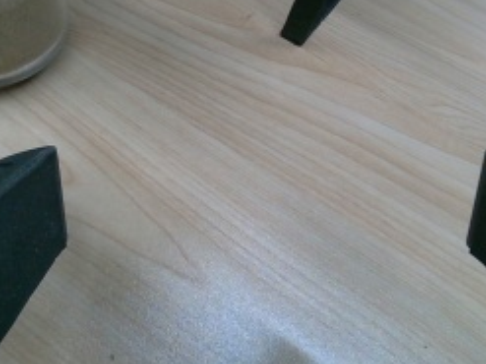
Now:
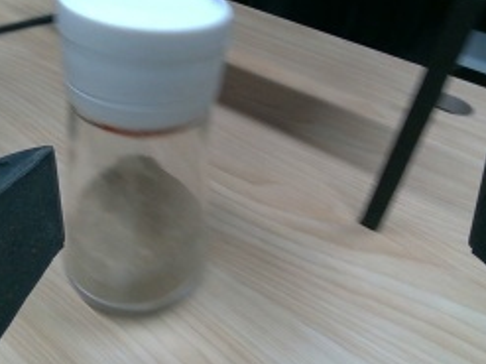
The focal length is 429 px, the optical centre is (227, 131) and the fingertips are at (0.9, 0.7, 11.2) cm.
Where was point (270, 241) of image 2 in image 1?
[167, 39]
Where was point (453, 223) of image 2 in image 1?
[386, 50]
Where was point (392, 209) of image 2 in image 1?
[319, 27]
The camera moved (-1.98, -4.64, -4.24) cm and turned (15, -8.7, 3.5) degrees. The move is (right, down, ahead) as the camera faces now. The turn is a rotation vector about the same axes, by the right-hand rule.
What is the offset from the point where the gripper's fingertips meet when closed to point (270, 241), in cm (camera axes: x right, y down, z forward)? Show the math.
Match in image 1: (167, 39)
Lens distortion: small
With the camera's turn undone = (167, 39) rotated by (-15, 8.7, -3.5) degrees = (231, 155)
Parallax in y = 155 − 241 = -86 px
Pixels from centre = 155 − 131 = 24 px
Depth = (focal length × move down − pixels from centre × move ahead) / parallax = (429 × (-4.64) − 24 × (-4.24)) / (-86) = (-1990.56 − (-101.76)) / (-86) = -1888.8 / (-86) = 22.0 cm
Right of the camera = (x − centre x) × depth / focal length = (270 − 227) × 22.0 / 429 = 2.2 cm
Down from the camera = (y − centre y) × depth / focal length = (241 − 131) × 22.0 / 429 = 5.6 cm
From the fingertips = (right, down, depth) − fingertips = (2.2, 5.6, 22.0) − (0.9, 0.7, 11.2) = (1.3, 4.9, 10.8) cm
Between the fingers? no
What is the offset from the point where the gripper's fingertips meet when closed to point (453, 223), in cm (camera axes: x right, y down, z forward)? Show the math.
Match in image 1: (386, 50)
Lens distortion: small
With the camera's turn undone = (386, 50) rotated by (-15, 8.7, -3.5) degrees = (459, 150)
Parallax in y = 150 − 223 = -73 px
Pixels from centre = 150 − 131 = 19 px
Depth = (focal length × move down − pixels from centre × move ahead) / parallax = (429 × (-4.64) − 19 × (-4.24)) / (-73) = (-1990.56 − (-80.56)) / (-73) = -1910 / (-73) = 26.2 cm
Right of the camera = (x − centre x) × depth / focal length = (453 − 227) × 26.2 / 429 = 13.8 cm
Down from the camera = (y − centre y) × depth / focal length = (223 − 131) × 26.2 / 429 = 5.6 cm
From the fingertips = (right, down, depth) − fingertips = (13.8, 5.6, 26.2) − (0.9, 0.7, 11.2) = (12.9, 4.9, 15.0) cm
Between the fingers? no
